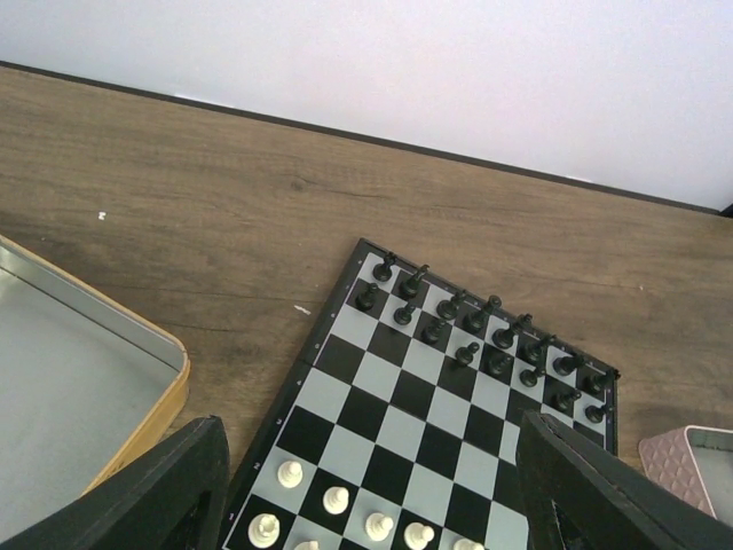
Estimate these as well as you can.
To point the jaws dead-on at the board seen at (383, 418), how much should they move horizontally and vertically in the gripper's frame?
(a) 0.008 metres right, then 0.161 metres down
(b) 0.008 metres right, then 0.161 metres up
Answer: a
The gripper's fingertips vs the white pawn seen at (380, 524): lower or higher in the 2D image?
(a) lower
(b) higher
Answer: b
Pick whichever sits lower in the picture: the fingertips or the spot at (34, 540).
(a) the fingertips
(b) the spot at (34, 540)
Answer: b
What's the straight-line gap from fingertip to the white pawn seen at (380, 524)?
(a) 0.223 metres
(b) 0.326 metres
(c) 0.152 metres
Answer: a
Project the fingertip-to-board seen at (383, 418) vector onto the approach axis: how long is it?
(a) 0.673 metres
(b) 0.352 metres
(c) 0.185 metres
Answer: c
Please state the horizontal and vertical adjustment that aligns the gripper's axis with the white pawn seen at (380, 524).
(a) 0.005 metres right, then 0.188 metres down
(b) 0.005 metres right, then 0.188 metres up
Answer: a
